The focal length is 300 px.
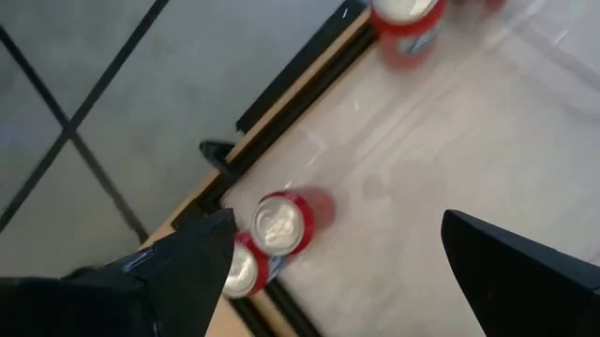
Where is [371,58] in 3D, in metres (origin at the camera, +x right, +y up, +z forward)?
(0.086, 0.142, 0.379)

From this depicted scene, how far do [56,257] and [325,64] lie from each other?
214.4 centimetres

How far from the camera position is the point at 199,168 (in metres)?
1.461

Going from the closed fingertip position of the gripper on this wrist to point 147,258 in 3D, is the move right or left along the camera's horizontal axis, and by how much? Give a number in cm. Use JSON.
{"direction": "left", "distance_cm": 4.5}

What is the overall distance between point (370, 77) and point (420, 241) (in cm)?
21.2

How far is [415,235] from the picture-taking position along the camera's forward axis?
0.367 m

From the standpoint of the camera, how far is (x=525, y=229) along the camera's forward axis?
331 mm

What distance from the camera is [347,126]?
39.1 centimetres

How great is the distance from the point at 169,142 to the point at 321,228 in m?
1.330

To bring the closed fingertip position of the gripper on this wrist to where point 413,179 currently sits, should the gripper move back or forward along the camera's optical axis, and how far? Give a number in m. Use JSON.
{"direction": "forward", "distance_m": 0.257}

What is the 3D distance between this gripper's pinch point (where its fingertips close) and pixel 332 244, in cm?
30.0

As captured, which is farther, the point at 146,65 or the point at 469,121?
the point at 146,65

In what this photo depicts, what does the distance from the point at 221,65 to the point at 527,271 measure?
151.4 centimetres

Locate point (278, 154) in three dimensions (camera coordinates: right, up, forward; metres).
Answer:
(-0.033, 0.023, 0.420)

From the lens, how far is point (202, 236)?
82mm

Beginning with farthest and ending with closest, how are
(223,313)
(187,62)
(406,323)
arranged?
(187,62), (223,313), (406,323)

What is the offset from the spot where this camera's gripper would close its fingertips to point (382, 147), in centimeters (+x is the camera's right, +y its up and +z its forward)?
(9.0, 4.9, 26.8)

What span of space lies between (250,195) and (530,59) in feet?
1.225

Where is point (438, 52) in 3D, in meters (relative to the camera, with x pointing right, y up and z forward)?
(0.160, 0.141, 0.356)

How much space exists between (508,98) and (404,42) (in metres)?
0.147

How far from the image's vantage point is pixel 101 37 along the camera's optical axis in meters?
1.667

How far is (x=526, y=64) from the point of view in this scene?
1.079 feet

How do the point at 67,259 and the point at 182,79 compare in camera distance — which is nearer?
the point at 182,79

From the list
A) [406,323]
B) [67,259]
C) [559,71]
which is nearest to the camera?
[559,71]

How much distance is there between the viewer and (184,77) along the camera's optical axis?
58.65 inches

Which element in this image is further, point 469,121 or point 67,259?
point 67,259

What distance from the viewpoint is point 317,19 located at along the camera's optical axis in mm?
1280
